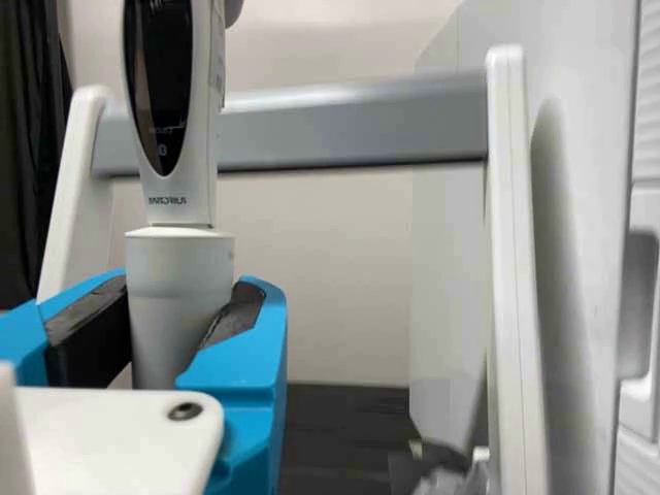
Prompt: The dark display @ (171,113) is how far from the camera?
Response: 10.8 cm

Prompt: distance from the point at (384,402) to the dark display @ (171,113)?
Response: 66.9 cm

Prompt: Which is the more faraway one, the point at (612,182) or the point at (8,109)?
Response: the point at (8,109)

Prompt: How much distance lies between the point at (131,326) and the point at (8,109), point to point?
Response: 107.4 cm

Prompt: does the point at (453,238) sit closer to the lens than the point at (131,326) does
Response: no

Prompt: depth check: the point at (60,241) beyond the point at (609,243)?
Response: yes

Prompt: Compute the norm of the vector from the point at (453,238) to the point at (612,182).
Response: 19.2 cm

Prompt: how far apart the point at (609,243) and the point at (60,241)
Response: 31.1 cm

